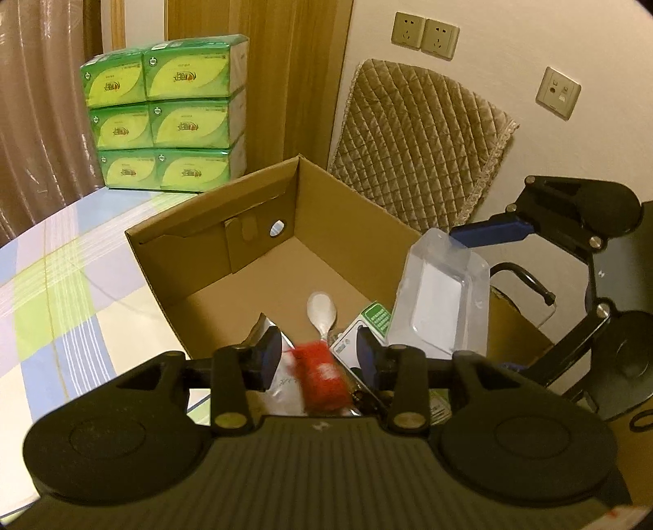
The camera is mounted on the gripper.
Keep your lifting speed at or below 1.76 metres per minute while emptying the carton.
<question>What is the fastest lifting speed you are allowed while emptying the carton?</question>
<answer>1.76 metres per minute</answer>
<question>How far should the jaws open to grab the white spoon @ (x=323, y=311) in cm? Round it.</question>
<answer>Approx. 3 centimeters</answer>
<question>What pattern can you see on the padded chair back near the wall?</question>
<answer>It has a quilted diamond pattern.</answer>
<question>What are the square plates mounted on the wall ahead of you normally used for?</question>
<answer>Plugging in electrical devices</answer>
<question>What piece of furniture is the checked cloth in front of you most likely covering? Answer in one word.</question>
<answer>Table</answer>
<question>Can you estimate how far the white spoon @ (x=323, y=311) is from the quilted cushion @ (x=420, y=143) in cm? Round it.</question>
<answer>Approx. 48 centimeters</answer>
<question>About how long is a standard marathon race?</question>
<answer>About 42.2 kilometres</answer>
